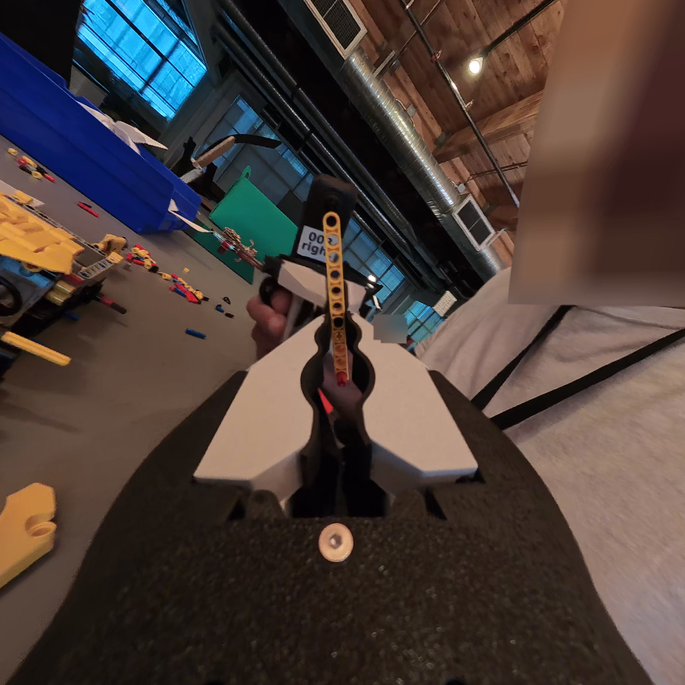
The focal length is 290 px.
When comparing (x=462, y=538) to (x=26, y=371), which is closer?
(x=462, y=538)

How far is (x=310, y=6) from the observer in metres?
2.57

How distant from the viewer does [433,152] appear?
394.8cm

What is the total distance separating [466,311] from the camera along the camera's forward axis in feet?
1.30

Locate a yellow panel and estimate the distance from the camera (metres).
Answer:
[26,526], 0.104 metres

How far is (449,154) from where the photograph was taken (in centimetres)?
361.7

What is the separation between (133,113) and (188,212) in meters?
6.15

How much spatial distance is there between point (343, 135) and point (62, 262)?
5.85m

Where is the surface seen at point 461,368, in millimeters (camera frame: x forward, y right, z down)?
(331, 137, 30)

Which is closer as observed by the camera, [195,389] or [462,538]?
[462,538]

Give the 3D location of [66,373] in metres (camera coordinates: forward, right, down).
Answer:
(0.176, -0.169, 0.019)

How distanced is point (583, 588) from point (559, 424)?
23.0 centimetres

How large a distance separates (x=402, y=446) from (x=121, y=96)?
22.708 ft

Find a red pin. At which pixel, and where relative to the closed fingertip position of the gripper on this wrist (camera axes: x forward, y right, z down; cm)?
(341,378), offset (-0.5, 0.0, 3.3)

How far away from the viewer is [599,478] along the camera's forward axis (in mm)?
193

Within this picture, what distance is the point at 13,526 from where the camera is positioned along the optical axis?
0.10 metres

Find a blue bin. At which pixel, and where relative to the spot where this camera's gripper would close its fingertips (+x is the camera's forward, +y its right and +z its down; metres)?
[74,148], offset (0.256, -0.382, -0.262)

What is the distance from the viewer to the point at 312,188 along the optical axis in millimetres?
260

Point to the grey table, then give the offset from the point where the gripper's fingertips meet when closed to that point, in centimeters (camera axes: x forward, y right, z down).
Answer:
[148,370], offset (7.8, -15.5, 3.7)

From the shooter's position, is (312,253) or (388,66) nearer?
(312,253)

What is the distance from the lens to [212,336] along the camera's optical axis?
0.37 metres
